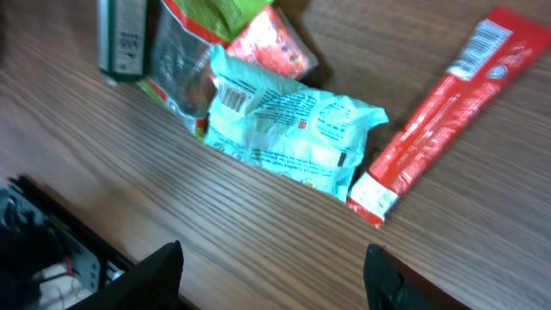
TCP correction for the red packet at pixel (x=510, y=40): right by 13.4 cm / up by 6.5 cm
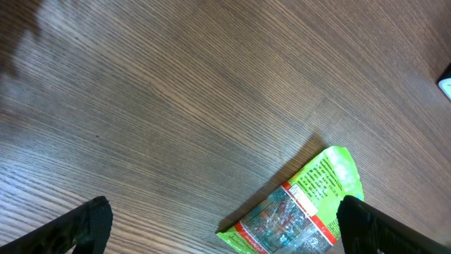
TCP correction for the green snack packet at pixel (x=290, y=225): right by 7.7 cm / down by 15.3 cm
